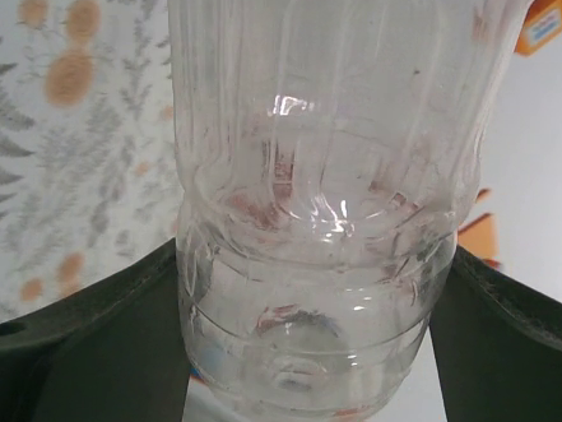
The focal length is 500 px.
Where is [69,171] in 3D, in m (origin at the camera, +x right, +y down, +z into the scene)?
(-0.160, -0.031, 0.392)

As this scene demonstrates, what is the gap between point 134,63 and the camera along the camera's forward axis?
400 millimetres

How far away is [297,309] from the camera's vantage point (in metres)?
0.087

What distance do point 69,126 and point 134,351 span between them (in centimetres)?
31.6

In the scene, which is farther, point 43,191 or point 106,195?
point 106,195

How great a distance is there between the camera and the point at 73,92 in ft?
1.173

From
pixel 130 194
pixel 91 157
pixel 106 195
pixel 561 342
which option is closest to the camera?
pixel 561 342

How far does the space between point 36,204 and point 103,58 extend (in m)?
0.117

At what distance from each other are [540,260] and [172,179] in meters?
0.455

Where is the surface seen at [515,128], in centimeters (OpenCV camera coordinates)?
(28.6, -10.1, 58.5)

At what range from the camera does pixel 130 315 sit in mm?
90

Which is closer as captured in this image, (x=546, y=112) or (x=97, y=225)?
(x=97, y=225)

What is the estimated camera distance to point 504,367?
8.0 cm

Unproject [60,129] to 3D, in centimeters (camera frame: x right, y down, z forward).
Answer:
(-15.6, -5.8, 36.3)

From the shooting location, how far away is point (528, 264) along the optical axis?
61.6cm

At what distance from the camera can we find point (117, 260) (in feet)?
1.692

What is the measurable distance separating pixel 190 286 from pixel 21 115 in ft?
0.848

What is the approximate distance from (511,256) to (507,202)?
0.234 feet

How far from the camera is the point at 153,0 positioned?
384 mm

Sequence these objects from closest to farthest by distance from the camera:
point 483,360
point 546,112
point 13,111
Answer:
point 483,360 → point 13,111 → point 546,112

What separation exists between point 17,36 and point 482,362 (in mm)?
310

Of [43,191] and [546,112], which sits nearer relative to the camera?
[43,191]

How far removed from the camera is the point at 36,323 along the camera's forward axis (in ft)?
0.268
